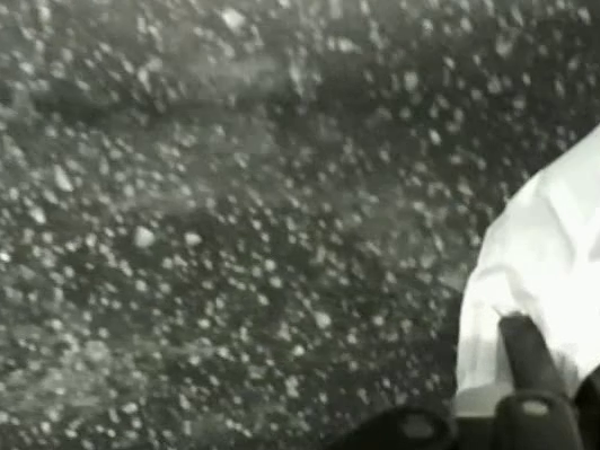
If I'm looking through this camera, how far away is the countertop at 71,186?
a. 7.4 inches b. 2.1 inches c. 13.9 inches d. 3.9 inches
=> a
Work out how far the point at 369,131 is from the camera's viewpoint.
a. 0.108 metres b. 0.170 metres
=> b
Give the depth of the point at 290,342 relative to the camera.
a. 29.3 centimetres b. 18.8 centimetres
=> b
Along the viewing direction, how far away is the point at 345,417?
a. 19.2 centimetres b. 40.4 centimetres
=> a
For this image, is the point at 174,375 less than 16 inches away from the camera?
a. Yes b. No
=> a
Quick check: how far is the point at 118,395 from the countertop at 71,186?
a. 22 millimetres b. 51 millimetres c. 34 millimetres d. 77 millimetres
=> b
